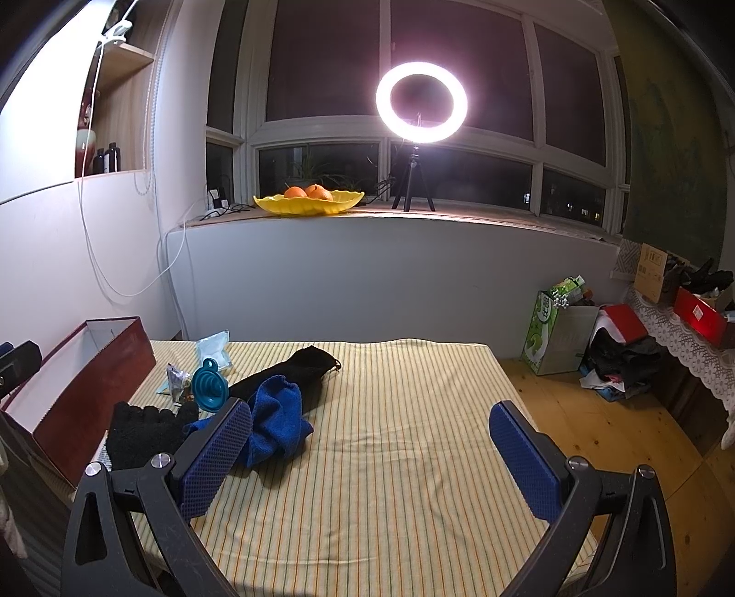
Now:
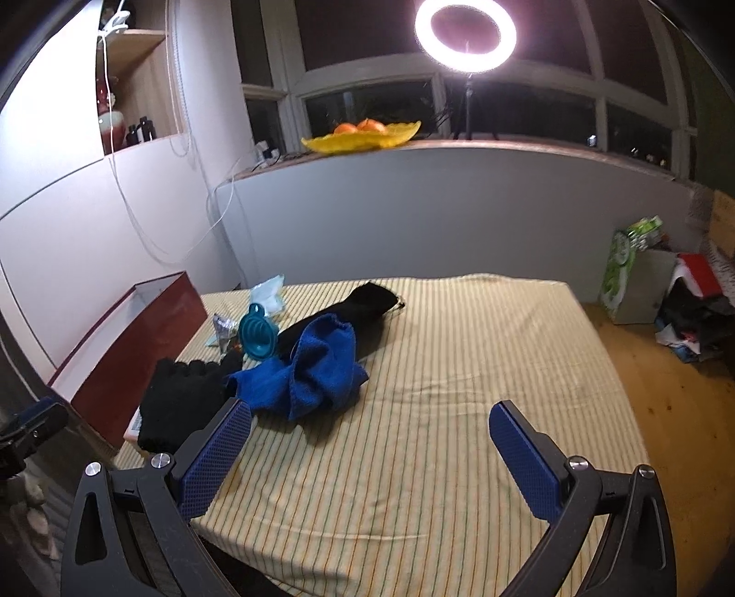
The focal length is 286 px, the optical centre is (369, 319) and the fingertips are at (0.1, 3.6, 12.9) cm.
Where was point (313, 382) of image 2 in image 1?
[267, 433]
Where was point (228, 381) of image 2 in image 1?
[190, 430]
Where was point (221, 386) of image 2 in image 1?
[182, 434]
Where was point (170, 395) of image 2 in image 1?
[132, 439]
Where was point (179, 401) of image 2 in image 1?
[143, 445]
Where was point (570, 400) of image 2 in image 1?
[489, 444]
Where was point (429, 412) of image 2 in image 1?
[366, 459]
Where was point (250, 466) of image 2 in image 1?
[213, 506]
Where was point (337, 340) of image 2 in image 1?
[286, 397]
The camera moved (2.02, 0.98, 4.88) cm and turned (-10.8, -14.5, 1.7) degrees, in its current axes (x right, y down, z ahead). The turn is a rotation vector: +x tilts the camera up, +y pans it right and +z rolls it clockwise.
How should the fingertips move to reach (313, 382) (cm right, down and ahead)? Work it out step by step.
Same point in image 1: (267, 433)
Lens distortion: too large to triangulate
Depth by eye ~ 24.9 cm
Right of the camera ~ -5.1 cm
Down from the camera ~ 5.7 cm
From the fingertips = (right, down, depth) - fingertips = (-5.1, 5.7, 24.9) - (0.1, 3.6, 12.9) = (-5.2, 2.1, 12.0) cm
If I closed now, would that point be between the fingertips? no
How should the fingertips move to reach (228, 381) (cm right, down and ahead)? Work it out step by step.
Same point in image 1: (190, 430)
Lens distortion: too large to triangulate
Depth by eye ~ 25.8 cm
Right of the camera ~ -14.2 cm
Down from the camera ~ 6.3 cm
From the fingertips = (right, down, depth) - fingertips = (-14.2, 6.3, 25.8) - (0.1, 3.6, 12.9) = (-14.3, 2.7, 12.9) cm
If I closed now, would that point be between the fingertips? no
